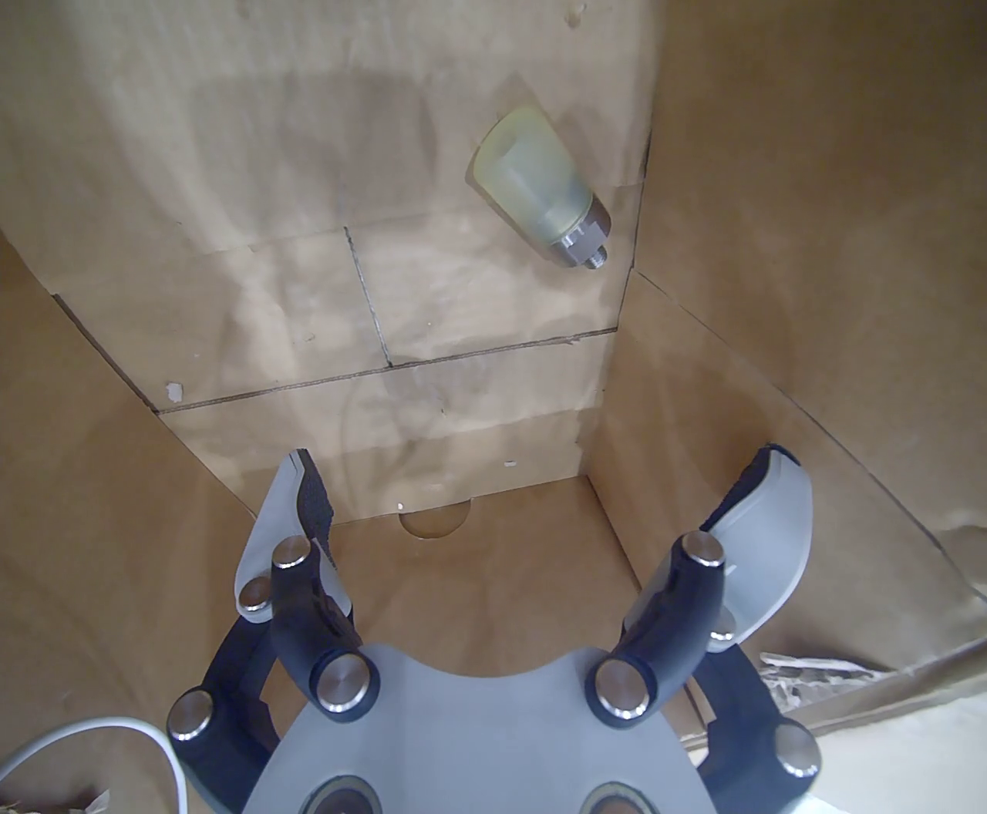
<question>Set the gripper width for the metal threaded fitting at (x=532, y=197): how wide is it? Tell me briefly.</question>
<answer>Looks like 0.029 meters.</answer>
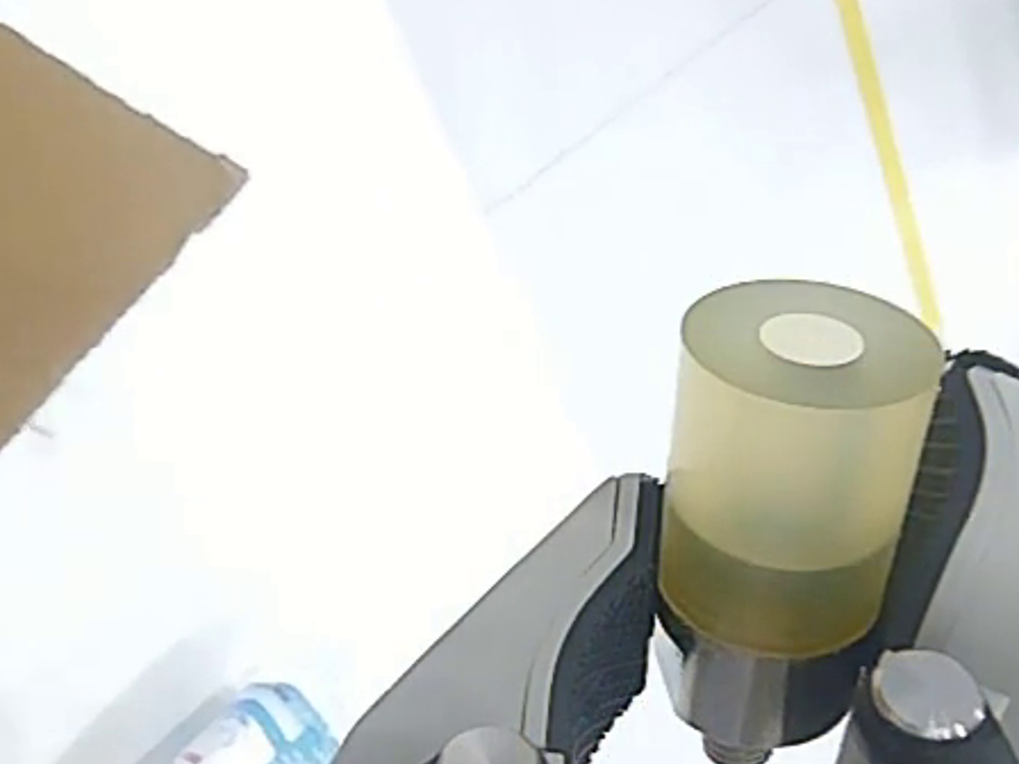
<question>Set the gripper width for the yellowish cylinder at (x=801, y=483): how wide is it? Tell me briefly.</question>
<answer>Looks like 0.023 meters.</answer>
